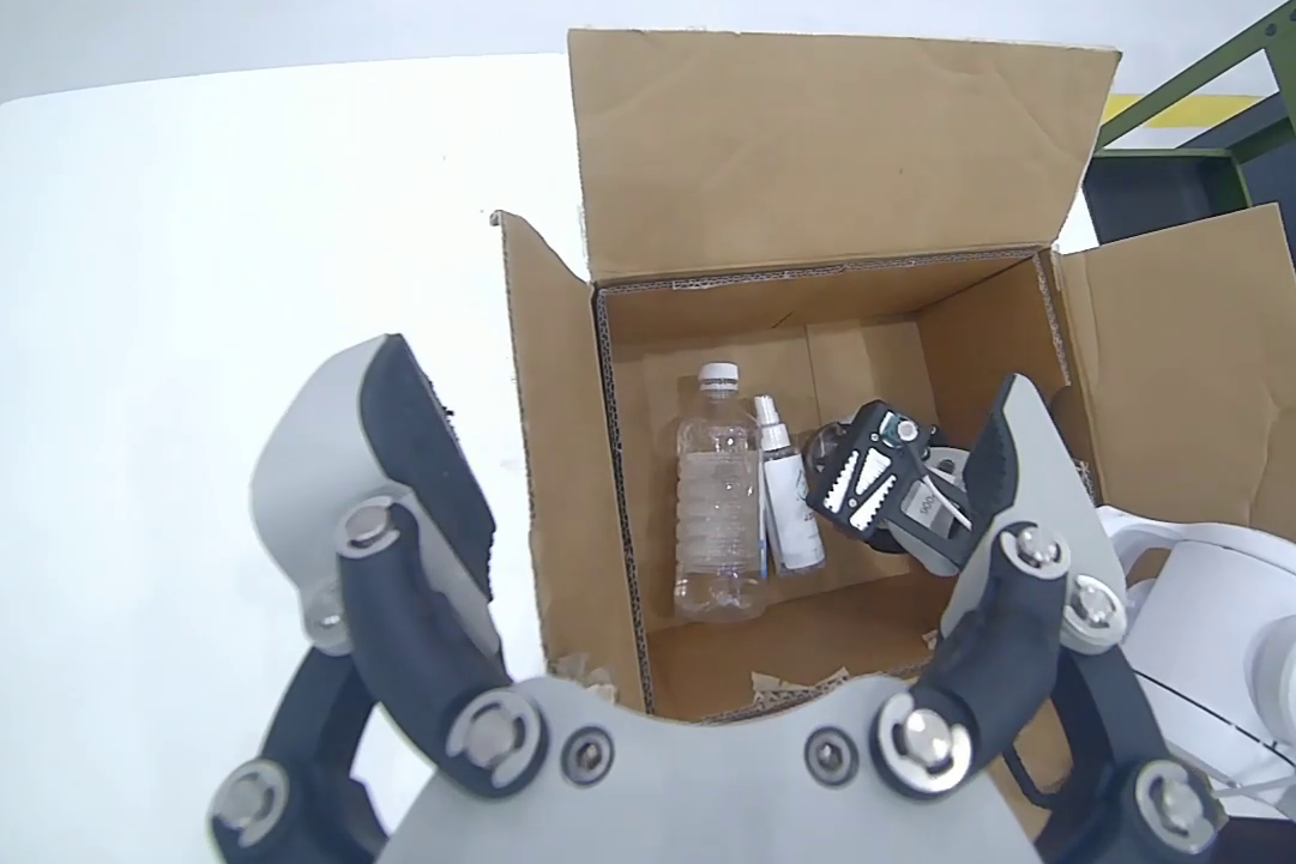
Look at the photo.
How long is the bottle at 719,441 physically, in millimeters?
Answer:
183 millimeters
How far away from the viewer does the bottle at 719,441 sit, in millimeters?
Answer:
416 millimeters
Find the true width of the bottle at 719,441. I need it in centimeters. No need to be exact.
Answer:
6 centimeters
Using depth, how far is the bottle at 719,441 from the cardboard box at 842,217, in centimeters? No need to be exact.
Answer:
18 centimeters
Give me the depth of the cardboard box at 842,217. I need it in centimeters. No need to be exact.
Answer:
32 centimeters
